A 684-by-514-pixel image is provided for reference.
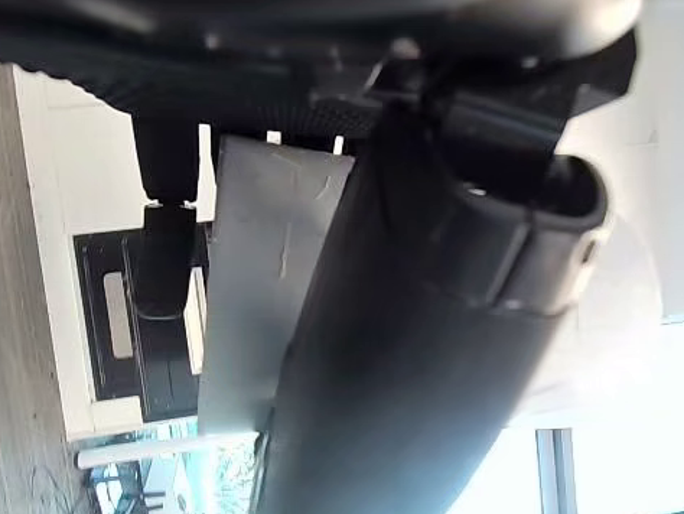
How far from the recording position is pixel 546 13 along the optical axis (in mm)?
48

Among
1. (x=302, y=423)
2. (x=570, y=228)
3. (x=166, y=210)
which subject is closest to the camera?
(x=570, y=228)

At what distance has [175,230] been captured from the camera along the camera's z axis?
0.143 meters

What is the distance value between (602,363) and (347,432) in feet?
0.233

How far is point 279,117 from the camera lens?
73mm

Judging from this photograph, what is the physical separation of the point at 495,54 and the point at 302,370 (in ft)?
0.171

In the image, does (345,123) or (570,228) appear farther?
(345,123)

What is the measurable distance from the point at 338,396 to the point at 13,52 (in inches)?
2.44

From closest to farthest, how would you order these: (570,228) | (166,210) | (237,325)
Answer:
1. (570,228)
2. (237,325)
3. (166,210)

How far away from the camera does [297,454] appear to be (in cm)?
7.5

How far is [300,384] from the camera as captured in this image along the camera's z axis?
7.1cm

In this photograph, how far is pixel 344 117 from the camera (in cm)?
7.0

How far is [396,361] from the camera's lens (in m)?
0.062

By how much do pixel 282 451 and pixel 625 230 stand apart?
9.5 centimetres

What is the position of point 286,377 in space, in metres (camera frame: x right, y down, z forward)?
(-0.010, 0.021, 0.076)

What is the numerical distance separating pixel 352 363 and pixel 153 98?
51 millimetres

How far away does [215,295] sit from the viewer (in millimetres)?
91

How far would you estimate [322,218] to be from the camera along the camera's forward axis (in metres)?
0.093

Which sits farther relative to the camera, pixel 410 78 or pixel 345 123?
pixel 345 123

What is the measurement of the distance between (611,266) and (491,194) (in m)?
0.072

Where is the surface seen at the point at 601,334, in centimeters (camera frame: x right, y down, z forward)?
(6.1, 1.8, 10.8)

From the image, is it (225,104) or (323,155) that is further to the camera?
(323,155)

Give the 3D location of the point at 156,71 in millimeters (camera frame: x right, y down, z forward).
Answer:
(-23, -23, 54)
